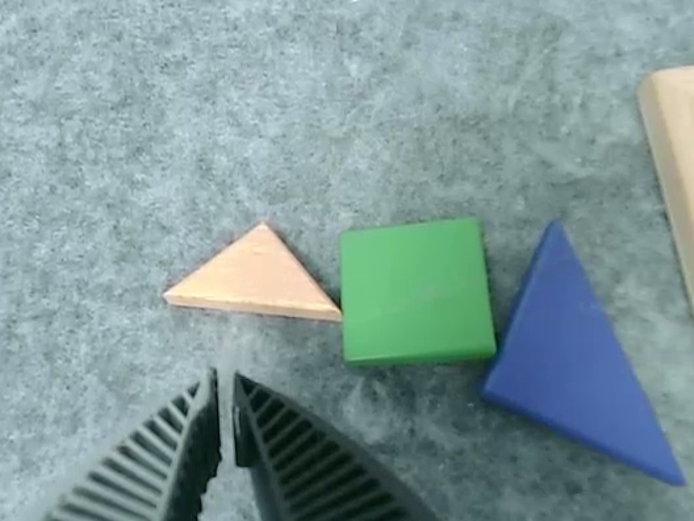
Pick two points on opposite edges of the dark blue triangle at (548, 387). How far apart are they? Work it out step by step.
Real size ~ 3.2 cm
Edges: (506, 409), (622, 350)
Size in the image = sqrt((622 - 506)**2 + (409 - 350)**2) = 130 px
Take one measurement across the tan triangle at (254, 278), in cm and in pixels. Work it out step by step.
Real size ~ 2.7 cm
Edges: (251, 312), (261, 222)
Size in the image = sqrt((261 - 251)**2 + (312 - 222)**2) = 91 px
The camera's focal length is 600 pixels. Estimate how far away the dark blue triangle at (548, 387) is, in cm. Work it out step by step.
Distance from the camera = focal length * real size / size in the image = 600 * 3.2 / 130 = 14.8 cm
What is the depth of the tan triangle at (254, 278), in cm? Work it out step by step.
Distance from the camera = focal length * real size / size in the image = 600 * 2.7 / 91 = 17.8 cm
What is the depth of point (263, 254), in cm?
16.8
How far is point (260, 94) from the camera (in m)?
0.187
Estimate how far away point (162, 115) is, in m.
0.190
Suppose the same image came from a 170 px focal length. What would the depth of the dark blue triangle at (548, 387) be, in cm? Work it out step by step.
Distance from the camera = focal length * real size / size in the image = 170 * 3.2 / 130 = 4.2 cm
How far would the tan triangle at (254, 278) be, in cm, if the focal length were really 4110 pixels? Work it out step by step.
Distance from the camera = focal length * real size / size in the image = 4110 * 2.7 / 91 = 121.9 cm
